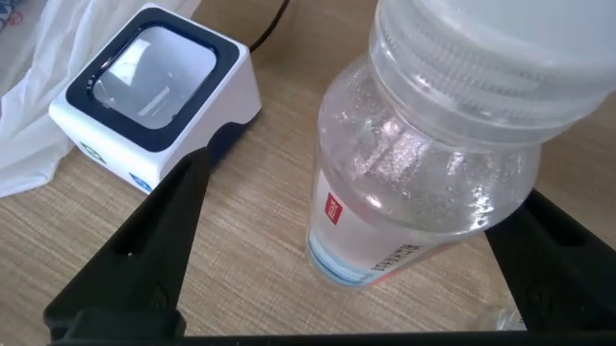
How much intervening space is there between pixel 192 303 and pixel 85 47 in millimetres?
187

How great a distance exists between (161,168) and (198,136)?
33mm

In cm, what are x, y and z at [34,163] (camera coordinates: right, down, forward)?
(-19.9, -0.6, 22.8)

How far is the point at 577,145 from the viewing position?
26.8 cm

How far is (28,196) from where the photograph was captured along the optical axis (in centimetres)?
22.7

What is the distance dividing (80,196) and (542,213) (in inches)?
10.69

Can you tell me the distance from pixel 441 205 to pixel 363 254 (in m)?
0.04

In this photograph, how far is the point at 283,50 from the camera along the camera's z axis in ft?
0.99

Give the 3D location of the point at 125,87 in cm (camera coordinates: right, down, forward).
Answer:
(-11.6, -5.4, 20.1)

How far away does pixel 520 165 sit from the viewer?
0.08 metres

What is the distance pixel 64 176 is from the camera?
23.6 cm

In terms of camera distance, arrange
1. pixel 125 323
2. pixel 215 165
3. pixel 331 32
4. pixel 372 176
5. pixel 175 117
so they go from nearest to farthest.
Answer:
pixel 125 323
pixel 372 176
pixel 175 117
pixel 215 165
pixel 331 32

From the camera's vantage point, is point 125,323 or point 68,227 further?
point 68,227

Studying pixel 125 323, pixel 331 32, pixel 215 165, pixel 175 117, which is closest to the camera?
pixel 125 323

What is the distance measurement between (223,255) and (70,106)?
0.14 m

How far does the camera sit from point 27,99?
202mm

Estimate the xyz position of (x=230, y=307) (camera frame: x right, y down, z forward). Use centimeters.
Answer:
(-5.0, 8.8, 20.3)

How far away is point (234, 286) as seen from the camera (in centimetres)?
20.8

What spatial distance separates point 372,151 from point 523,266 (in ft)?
0.17

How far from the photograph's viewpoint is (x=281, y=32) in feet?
1.03

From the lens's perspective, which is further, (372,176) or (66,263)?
(66,263)

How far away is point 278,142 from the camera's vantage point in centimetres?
25.8
